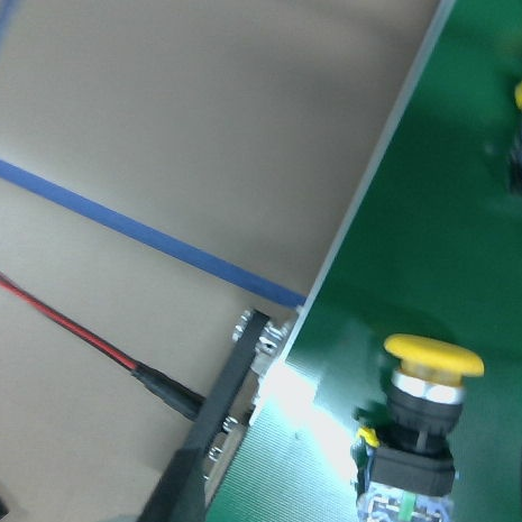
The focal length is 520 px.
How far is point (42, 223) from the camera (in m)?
0.31
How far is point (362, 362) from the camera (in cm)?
22.4
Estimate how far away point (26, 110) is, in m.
0.31
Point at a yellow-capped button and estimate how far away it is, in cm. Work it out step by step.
Location: (438, 362)
Opposite edges: (385, 348), (482, 373)
Size in pixels = sqrt((482 - 385)**2 + (373 - 348)**2) = 100 px
Physical size ~ 4.1 cm
Distance = focal length * physical size / size in pixels = 520 * 4.1 / 100 = 21.3 cm
